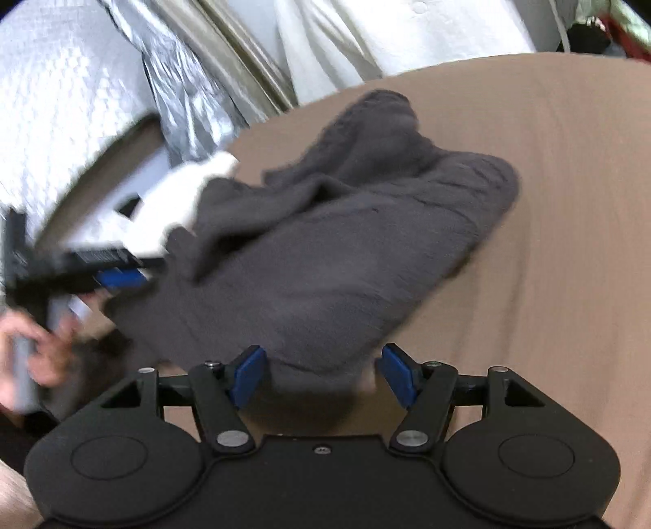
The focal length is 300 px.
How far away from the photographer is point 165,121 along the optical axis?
3.464 ft

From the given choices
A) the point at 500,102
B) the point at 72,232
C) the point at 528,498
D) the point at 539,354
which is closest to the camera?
the point at 528,498

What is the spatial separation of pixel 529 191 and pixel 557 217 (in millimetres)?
39

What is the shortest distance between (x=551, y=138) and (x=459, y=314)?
0.23 meters

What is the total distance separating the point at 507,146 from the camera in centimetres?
24.5

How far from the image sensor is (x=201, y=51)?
3.133 ft

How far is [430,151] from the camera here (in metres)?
0.24

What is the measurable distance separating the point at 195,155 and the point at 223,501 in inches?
53.00

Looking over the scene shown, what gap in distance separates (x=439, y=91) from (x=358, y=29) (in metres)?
0.50

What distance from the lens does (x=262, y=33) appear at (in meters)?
1.10

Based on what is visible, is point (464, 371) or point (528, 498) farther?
point (464, 371)

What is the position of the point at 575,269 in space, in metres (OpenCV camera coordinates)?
(0.165, -0.009, 0.150)

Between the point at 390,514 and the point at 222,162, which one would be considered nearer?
the point at 390,514

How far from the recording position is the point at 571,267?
6.01 inches

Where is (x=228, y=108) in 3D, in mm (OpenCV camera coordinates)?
(-454, -805, 1167)

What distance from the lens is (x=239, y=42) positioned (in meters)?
1.03

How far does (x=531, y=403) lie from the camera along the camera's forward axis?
0.07m

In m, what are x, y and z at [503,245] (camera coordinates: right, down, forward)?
(0.128, -0.027, 0.192)

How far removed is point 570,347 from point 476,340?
0.201ft

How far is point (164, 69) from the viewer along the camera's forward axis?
93.8 centimetres

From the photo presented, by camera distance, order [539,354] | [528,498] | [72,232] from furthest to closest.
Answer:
1. [72,232]
2. [539,354]
3. [528,498]

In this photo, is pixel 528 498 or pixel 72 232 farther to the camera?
pixel 72 232

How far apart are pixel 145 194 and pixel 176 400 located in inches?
51.87
